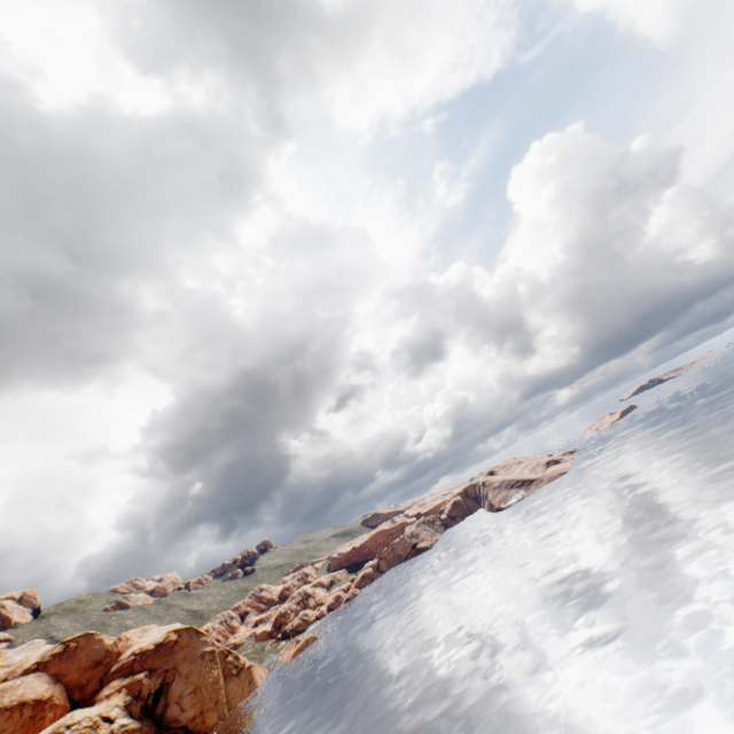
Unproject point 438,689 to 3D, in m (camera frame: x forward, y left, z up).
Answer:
(43.16, -8.43, -37.96)

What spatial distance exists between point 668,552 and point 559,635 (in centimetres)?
1744

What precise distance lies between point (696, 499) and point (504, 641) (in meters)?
35.5

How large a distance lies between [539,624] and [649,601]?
42.3 feet

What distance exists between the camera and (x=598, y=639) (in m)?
36.5

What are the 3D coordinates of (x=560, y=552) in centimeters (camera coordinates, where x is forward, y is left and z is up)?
(6234, -3283, -3146)

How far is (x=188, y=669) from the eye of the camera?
7612cm

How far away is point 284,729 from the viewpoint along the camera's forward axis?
180 feet

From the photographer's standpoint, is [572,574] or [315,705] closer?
[572,574]

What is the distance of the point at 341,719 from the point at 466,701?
20.9m

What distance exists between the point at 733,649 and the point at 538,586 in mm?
29494

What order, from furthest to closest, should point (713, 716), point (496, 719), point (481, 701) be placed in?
point (481, 701)
point (496, 719)
point (713, 716)

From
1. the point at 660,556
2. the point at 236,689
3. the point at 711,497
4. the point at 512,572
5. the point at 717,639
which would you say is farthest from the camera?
the point at 236,689

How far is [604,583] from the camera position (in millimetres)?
45688

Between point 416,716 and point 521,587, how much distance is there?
2543cm

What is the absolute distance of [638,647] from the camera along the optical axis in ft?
107

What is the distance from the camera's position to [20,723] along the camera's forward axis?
64562 millimetres

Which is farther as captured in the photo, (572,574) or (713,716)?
(572,574)

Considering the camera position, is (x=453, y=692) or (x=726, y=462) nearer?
(x=453, y=692)

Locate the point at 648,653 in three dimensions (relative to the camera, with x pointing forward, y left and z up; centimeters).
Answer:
(3144, -2412, -2451)

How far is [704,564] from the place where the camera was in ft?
127

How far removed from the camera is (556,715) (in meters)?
30.5

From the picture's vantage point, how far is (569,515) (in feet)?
257
